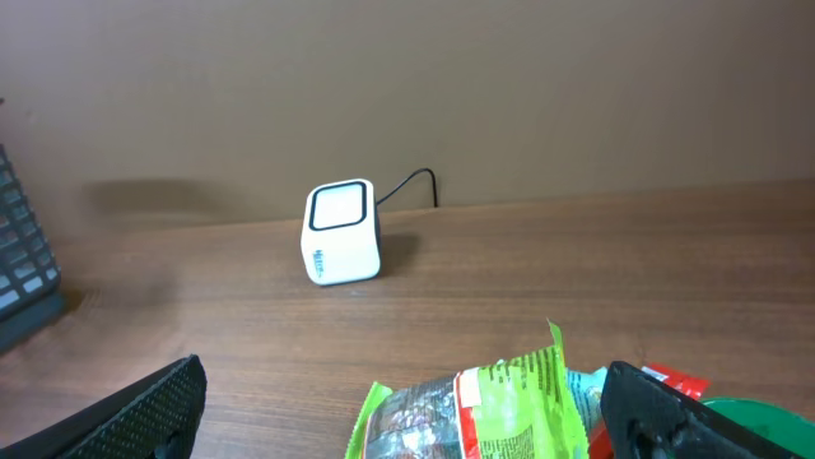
Operator: Say the depth of the pale green packet at pixel (497, 412). [m]
Robot: 0.227 m from the camera.
Operator: what's the in-plane offset to the pale green packet at pixel (497, 412) from the tool tip's line
[m]
Robot: The move is 0.051 m right and 0.116 m down.
